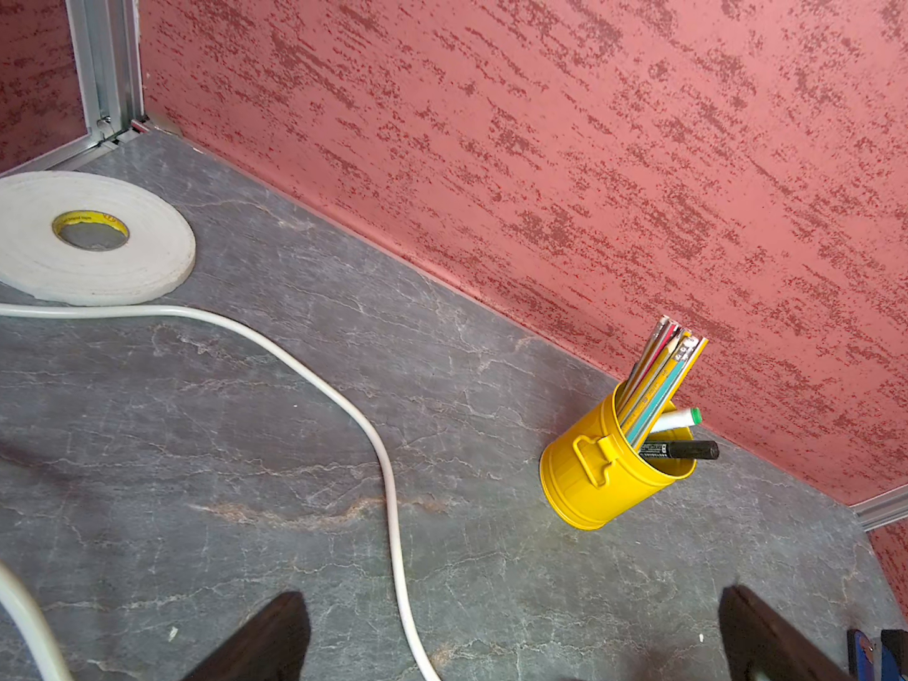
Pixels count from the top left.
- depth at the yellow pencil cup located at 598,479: 36.0cm
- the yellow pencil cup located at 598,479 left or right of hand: Right
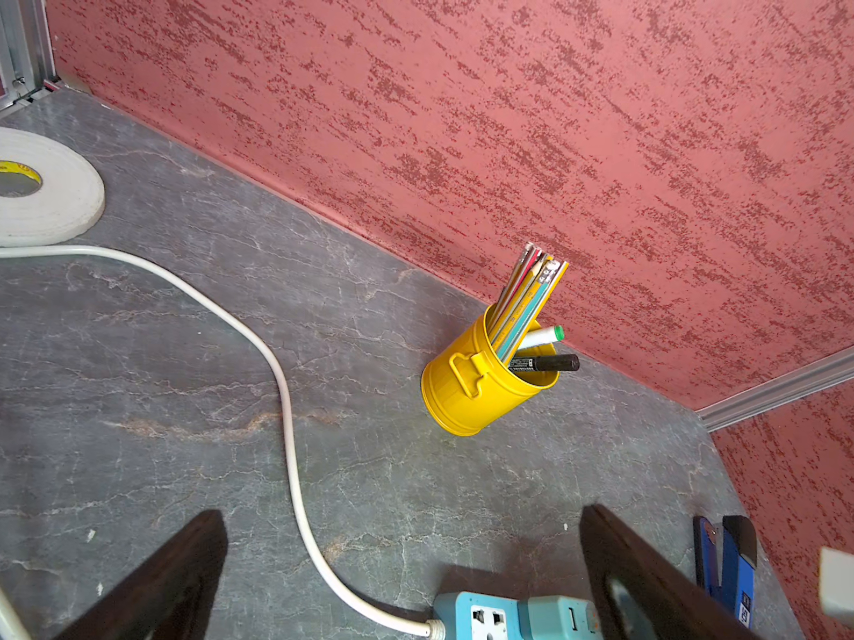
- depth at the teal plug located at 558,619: 26.2cm
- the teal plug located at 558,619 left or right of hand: Right
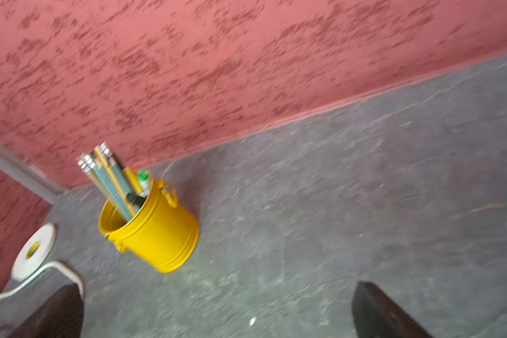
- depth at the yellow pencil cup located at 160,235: 41.0cm
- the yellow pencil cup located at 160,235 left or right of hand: Left
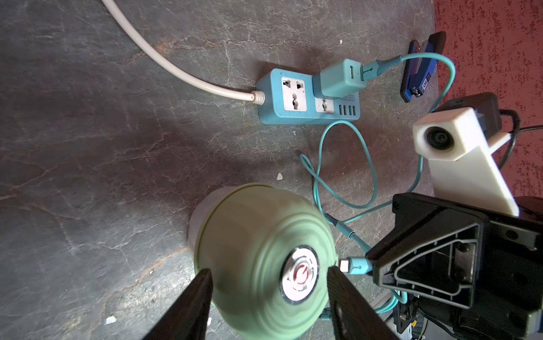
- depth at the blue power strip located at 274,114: 20.2cm
